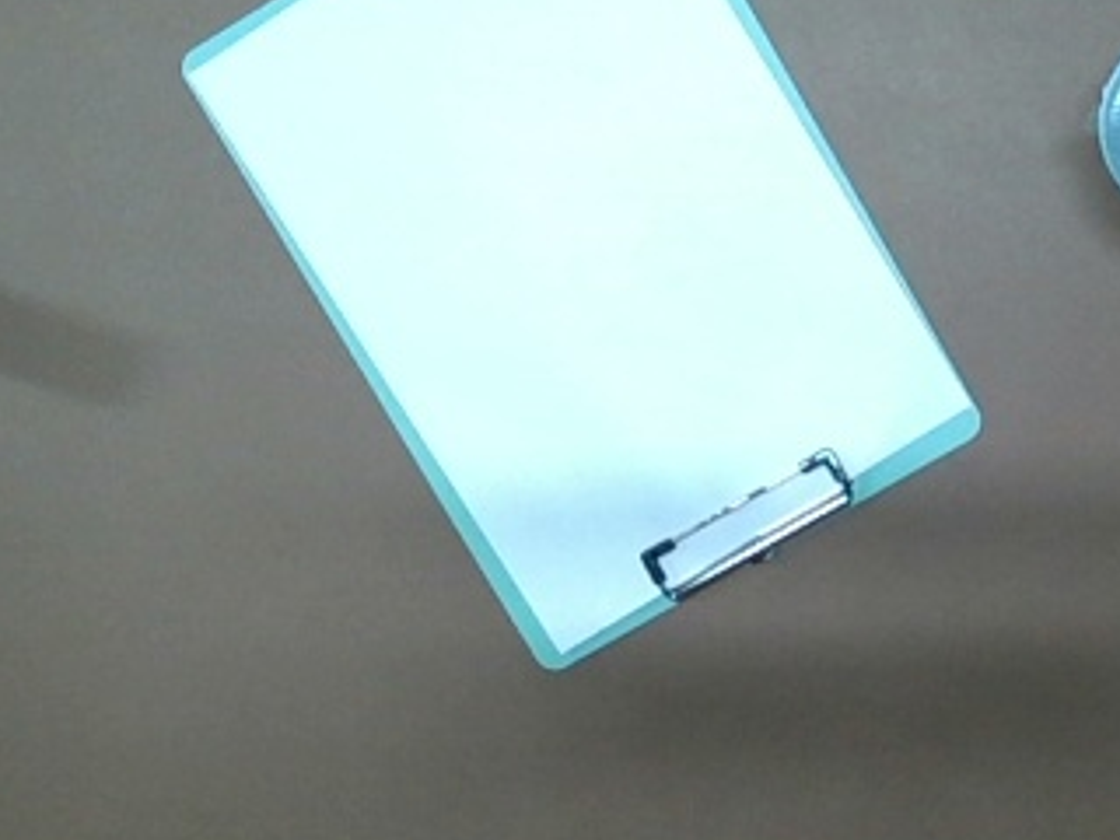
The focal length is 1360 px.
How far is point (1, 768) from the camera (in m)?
0.612
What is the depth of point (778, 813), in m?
0.605
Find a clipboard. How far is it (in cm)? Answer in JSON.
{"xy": [519, 131], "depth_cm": 57.2}
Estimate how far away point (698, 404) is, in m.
0.582
